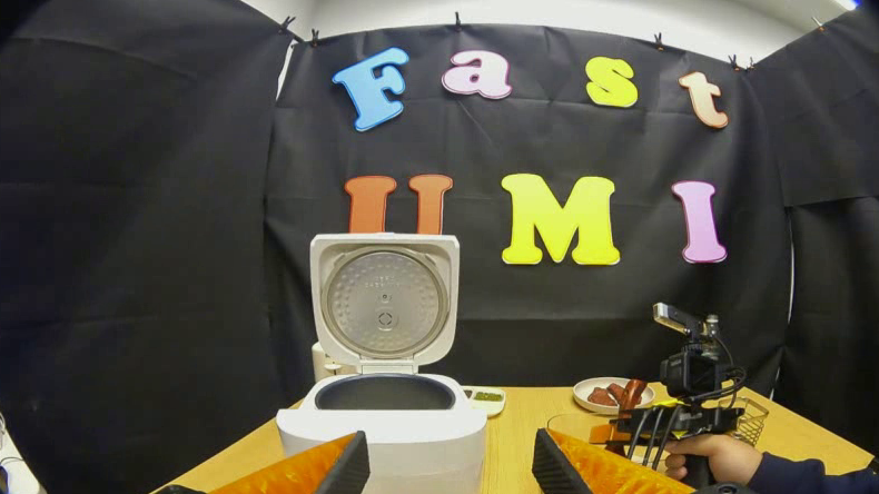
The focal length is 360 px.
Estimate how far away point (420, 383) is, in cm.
51.6
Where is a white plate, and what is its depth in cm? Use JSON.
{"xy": [584, 385], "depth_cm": 77.3}
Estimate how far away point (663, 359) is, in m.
0.921
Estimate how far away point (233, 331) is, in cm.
81.1
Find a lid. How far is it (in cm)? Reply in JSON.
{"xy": [382, 274], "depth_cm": 51.9}
